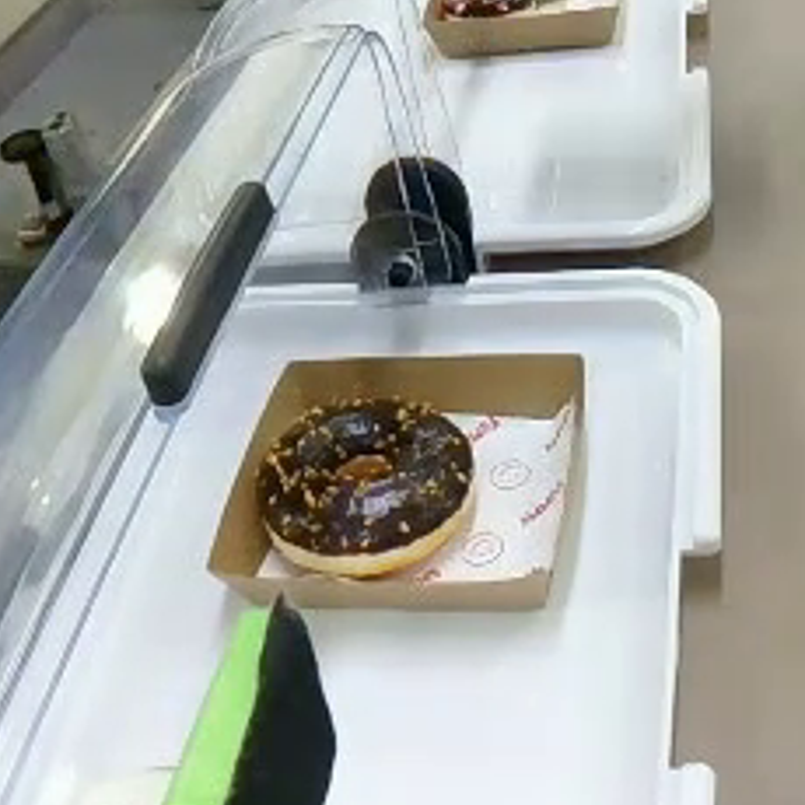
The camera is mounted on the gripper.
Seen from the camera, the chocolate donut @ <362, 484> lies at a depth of 0.52 metres.
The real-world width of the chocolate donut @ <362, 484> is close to 0.09 metres.
